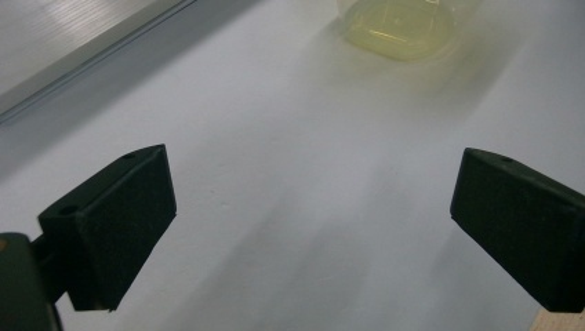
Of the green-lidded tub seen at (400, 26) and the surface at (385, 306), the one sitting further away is the green-lidded tub seen at (400, 26).
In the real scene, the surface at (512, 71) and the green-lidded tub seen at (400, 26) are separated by 0.072 m, point to point.
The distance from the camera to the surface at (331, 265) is 0.125 m.
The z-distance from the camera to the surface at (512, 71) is 0.173 m.
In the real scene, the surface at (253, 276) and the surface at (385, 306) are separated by 0.054 m, point to point.
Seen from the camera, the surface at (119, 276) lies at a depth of 0.067 m.
